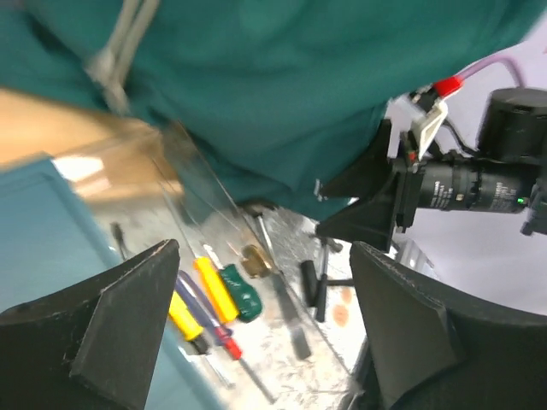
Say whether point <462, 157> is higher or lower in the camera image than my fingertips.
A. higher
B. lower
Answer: A
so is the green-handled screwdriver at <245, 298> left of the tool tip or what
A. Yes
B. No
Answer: A
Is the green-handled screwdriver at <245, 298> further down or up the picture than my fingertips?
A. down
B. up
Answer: A
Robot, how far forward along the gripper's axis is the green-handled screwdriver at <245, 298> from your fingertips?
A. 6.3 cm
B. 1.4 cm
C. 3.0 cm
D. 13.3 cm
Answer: A
